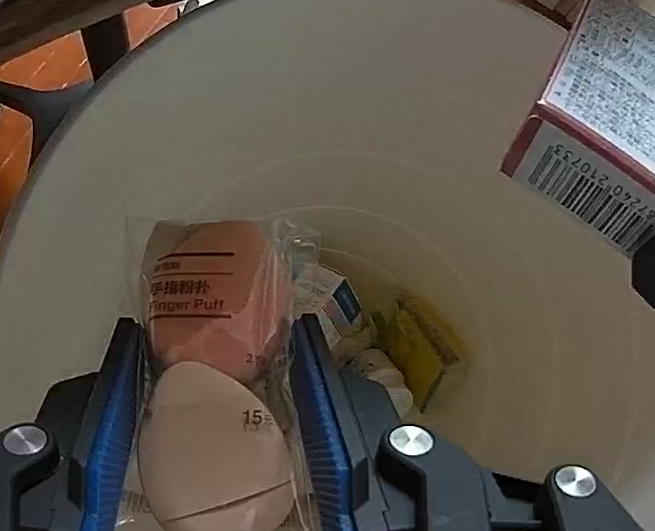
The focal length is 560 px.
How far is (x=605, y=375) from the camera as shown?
21.9 cm

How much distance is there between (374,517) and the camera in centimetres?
7.3

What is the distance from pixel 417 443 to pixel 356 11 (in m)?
0.129

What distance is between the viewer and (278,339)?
0.118 m

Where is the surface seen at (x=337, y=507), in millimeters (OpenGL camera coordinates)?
(3, -36, -77)

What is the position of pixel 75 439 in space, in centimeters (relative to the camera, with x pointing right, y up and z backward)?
(-3.9, -2.9, -7.9)

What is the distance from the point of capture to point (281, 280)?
4.81 inches

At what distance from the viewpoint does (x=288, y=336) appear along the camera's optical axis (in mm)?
120

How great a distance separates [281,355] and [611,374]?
169 millimetres

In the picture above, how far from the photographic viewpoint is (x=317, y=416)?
95mm

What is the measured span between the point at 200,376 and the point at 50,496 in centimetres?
4.1

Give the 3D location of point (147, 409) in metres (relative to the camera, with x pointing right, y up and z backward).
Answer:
(-0.034, -0.028, -0.101)

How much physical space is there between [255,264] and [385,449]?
0.170ft

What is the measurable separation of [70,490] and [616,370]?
0.217 meters

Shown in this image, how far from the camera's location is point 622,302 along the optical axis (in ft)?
0.691

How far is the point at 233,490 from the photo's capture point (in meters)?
0.100

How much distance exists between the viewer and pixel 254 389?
0.364 ft

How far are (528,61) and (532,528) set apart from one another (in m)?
0.159
